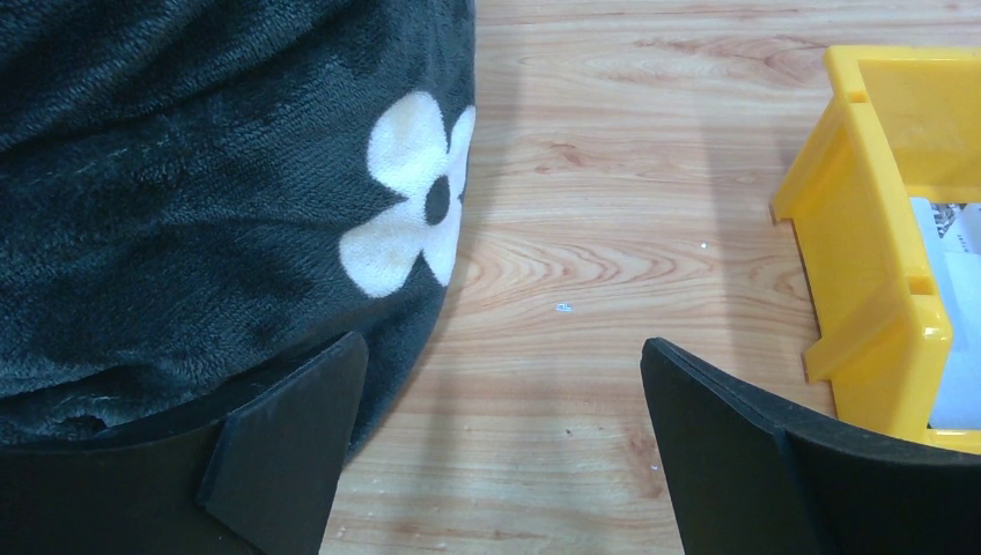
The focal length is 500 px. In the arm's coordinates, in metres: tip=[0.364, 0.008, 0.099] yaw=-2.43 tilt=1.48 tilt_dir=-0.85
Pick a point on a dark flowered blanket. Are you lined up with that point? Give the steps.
Dark flowered blanket: at (236, 132)
Going straight down, the gripper lands at: (517, 434)
Offset right in the picture ≈ -0.065 m
Offset up in the picture ≈ 0.036 m
Picture right, in the arm's axes = (cos(yaw), sin(yaw)) = (cos(-2.43), sin(-2.43)) = (-0.757, -0.653)
Picture up, in the arm's axes = (-sin(yaw), cos(yaw)) = (0.653, -0.757)
Move = offset right × picture right + offset up × picture up = -0.065 × (-0.757, -0.653) + 0.036 × (0.653, -0.757) = (0.073, 0.015) m
New position = tip + move = (0.364, 0.008) + (0.073, 0.015) = (0.437, 0.023) m
Distance to move = √(0.073² + 0.015²) = 0.075 m
Lined up (within 0.02 m)? 0.075 ≥ 0.02, so no
